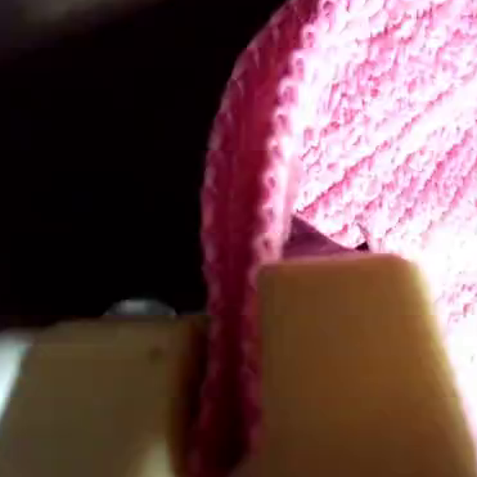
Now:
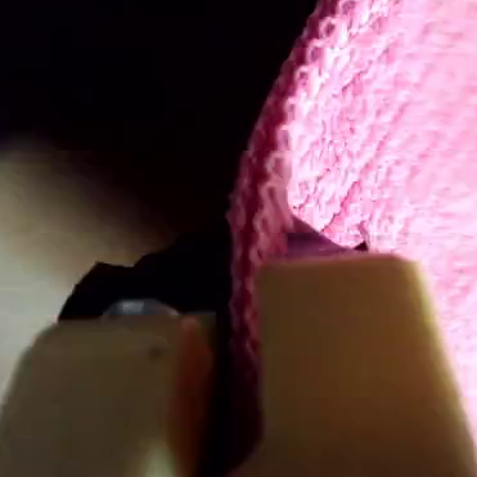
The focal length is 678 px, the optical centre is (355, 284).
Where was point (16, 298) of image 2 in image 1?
out of view
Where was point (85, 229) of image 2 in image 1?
out of view
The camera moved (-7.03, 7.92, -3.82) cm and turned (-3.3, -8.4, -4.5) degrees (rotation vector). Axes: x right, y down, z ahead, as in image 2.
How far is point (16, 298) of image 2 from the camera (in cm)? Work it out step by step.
In image 1: out of view, so can't triangulate
Depth by eye: about 20.0 cm
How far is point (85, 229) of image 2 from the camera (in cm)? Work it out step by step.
In image 1: out of view, so can't triangulate
Depth by eye: about 19.5 cm
